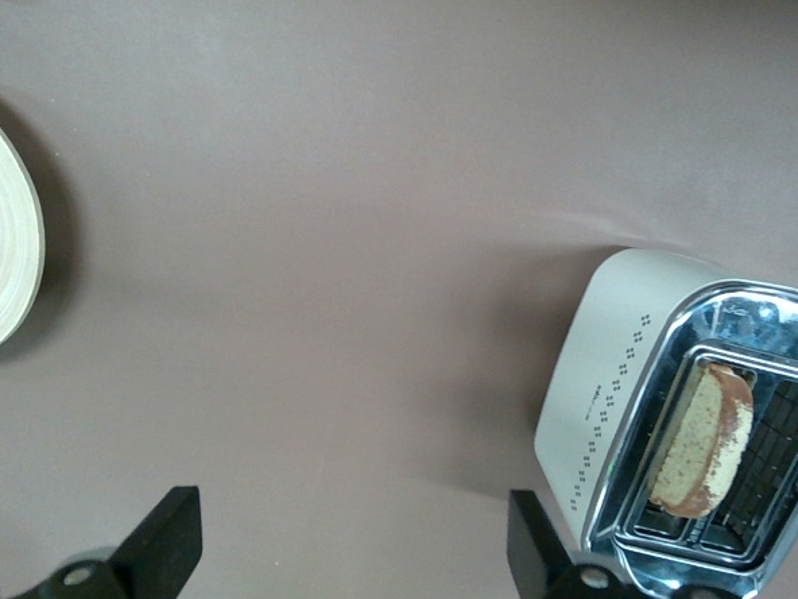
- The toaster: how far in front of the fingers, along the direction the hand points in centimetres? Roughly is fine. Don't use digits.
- Twenty centimetres.
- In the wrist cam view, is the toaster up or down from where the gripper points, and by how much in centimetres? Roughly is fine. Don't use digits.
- Up three centimetres.
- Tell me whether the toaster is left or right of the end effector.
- Right.
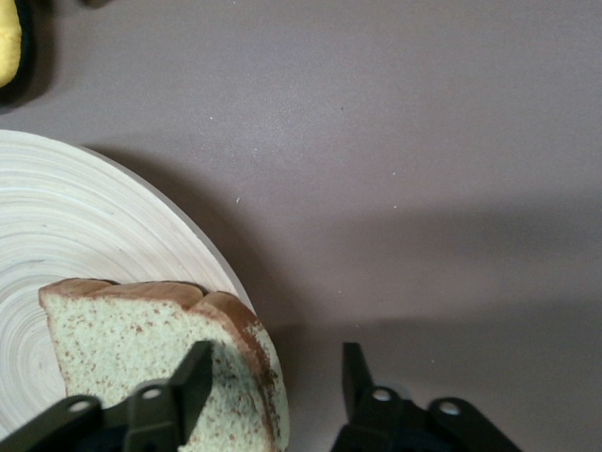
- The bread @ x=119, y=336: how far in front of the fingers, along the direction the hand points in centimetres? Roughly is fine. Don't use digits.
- One centimetre.
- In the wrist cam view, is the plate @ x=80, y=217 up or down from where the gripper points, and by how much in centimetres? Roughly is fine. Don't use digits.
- Up six centimetres.
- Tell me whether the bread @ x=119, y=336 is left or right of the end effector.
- Left.
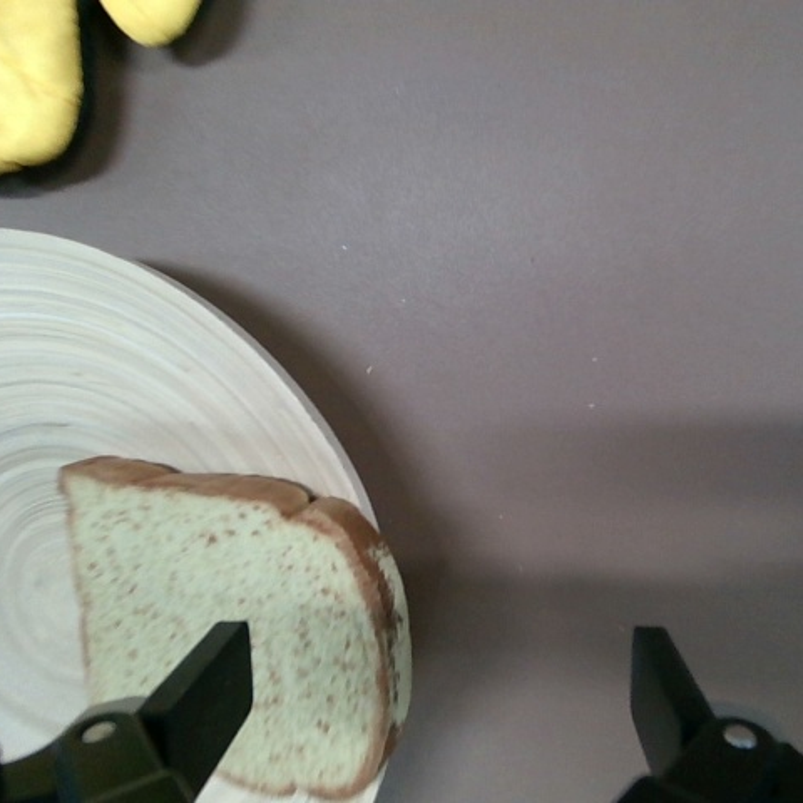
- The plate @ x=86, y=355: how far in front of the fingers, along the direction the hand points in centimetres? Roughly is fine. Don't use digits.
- Seven centimetres.
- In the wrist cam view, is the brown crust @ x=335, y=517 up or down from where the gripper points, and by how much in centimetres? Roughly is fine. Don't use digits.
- Up two centimetres.
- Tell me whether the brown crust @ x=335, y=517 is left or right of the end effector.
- Left.
